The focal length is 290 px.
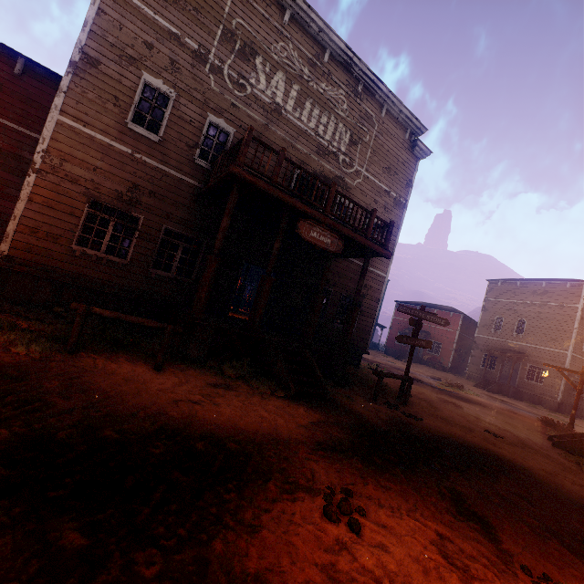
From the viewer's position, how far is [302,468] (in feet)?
12.1

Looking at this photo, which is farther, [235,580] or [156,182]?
[156,182]

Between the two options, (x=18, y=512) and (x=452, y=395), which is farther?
(x=452, y=395)

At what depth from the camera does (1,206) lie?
9328 millimetres

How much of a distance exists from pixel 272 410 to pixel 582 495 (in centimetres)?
643

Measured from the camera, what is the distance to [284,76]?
11.0 meters

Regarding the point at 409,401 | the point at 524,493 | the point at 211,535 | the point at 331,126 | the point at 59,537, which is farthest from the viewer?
the point at 331,126

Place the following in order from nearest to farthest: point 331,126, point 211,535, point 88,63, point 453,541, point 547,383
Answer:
point 211,535 → point 453,541 → point 88,63 → point 331,126 → point 547,383

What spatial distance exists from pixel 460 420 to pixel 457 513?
7.05 meters

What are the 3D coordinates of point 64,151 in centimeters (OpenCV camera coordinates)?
(-606, -375, 777)

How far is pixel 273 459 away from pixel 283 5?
563 inches

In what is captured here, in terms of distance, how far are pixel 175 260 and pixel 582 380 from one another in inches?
763

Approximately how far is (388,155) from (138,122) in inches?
429

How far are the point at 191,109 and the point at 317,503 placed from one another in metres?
10.8

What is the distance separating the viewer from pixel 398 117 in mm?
14258

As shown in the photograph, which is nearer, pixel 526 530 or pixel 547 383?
pixel 526 530

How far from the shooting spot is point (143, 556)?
6.51 feet

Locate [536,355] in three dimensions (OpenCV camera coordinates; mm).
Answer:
(21617, 5616, 25859)

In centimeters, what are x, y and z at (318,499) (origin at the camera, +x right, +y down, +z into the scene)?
(28, 224, 315)

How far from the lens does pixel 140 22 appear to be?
8383 millimetres

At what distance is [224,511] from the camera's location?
2607mm

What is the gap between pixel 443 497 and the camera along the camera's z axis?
13.4 feet

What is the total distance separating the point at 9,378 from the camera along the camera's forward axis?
382 cm
